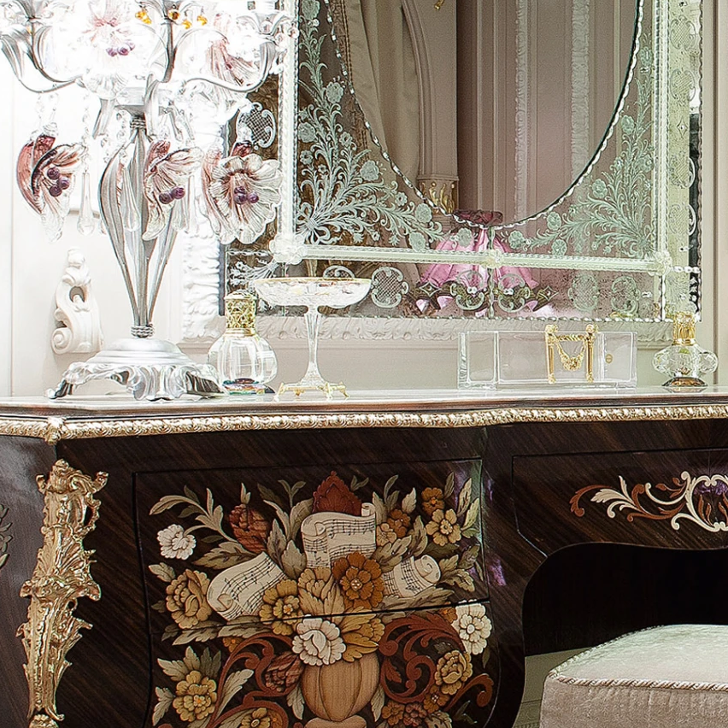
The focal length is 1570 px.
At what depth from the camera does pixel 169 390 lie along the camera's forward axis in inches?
86.6

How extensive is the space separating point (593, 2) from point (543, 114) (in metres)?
0.28

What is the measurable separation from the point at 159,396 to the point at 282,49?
0.62m

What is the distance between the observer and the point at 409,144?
2.86 metres

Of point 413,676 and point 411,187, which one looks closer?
point 413,676

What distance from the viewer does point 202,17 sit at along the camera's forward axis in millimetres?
2354

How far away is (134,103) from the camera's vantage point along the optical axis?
232cm

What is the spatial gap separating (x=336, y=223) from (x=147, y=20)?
595mm

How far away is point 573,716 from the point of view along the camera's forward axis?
6.97 feet

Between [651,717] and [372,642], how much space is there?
15.5 inches

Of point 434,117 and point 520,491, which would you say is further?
point 434,117

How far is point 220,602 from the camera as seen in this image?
1942mm

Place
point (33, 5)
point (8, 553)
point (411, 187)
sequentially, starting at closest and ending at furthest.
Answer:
point (8, 553)
point (33, 5)
point (411, 187)

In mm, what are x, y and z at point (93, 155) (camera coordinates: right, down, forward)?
(-396, -308, 2396)

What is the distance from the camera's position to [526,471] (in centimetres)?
220

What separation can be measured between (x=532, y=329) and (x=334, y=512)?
108cm

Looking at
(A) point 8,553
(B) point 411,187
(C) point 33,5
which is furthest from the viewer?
(B) point 411,187

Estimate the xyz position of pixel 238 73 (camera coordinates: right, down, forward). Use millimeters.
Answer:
(-184, -432, 2397)

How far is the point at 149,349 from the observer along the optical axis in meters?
2.24

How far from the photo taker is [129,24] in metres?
2.31

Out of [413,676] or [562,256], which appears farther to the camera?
[562,256]

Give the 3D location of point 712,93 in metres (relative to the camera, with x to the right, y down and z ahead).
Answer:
(0.75, -0.58, 3.34)

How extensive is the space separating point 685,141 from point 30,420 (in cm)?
185
